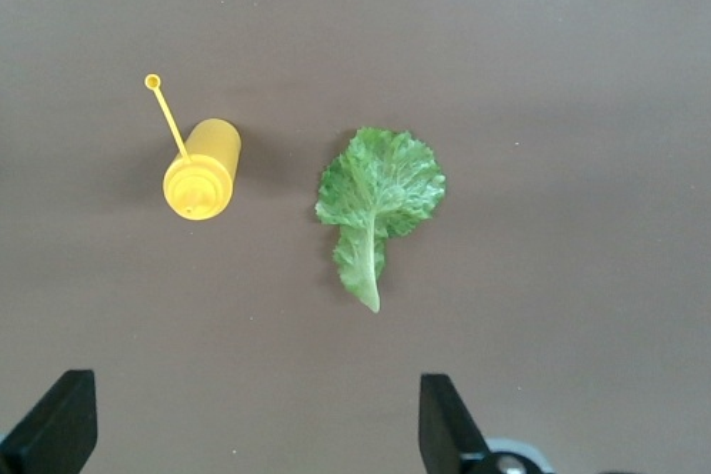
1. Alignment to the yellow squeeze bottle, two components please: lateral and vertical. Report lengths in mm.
Left by 53 millimeters, up by 38 millimeters
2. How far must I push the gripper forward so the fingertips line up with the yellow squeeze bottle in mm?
208 millimeters
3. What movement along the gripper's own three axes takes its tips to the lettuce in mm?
Right by 95 millimeters, up by 20 millimeters, forward by 352 millimeters
